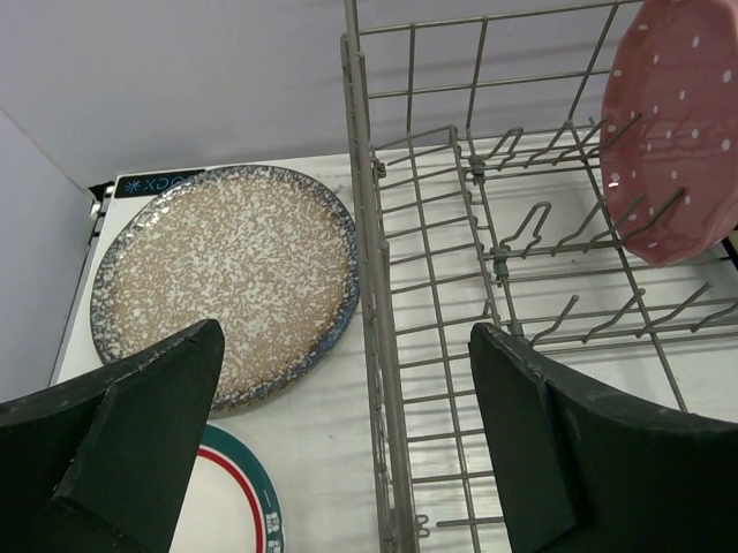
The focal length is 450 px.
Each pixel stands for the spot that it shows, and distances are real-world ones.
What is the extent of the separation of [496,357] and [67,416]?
0.095m

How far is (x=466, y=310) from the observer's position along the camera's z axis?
421 mm

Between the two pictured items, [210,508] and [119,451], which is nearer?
[119,451]

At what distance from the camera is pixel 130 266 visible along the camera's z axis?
0.473 m

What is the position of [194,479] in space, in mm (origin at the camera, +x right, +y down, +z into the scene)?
(-135, 162, 366)

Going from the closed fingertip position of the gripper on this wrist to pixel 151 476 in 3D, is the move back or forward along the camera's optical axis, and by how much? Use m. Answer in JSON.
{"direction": "back", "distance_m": 0.048}

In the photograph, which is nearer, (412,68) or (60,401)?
(60,401)

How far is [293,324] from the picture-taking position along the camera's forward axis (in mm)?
425

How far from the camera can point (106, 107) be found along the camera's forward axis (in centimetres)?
47.0

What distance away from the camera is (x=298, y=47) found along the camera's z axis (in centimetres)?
42.7

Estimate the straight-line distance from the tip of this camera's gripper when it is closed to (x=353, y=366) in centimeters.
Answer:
26.5

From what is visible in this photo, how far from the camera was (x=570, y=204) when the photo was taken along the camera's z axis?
0.463m

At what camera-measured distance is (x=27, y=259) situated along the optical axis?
1.505ft

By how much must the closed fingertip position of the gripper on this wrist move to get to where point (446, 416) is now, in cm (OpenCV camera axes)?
(7.8, 9.6, 22.8)

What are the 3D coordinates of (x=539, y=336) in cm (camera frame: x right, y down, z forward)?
(14.4, 4.5, 36.4)

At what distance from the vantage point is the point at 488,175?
49.4cm

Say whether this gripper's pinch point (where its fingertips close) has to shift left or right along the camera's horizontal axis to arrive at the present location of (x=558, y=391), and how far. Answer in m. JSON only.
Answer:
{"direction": "right", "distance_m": 0.043}

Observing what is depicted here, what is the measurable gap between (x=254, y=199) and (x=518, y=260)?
28.8 cm

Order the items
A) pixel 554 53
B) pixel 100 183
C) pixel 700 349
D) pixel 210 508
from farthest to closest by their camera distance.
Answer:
pixel 100 183
pixel 554 53
pixel 700 349
pixel 210 508

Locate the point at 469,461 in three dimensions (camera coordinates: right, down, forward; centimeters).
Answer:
(8.7, 14.3, 35.8)

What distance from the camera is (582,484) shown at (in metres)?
0.073

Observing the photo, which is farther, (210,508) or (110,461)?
(210,508)

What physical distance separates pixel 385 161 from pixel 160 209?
0.258 m

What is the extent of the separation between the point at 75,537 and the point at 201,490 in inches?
12.56

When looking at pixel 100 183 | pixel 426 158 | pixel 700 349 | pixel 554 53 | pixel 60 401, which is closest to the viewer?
pixel 60 401

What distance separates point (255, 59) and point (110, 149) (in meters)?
0.214

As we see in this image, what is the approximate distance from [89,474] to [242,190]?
45.9cm
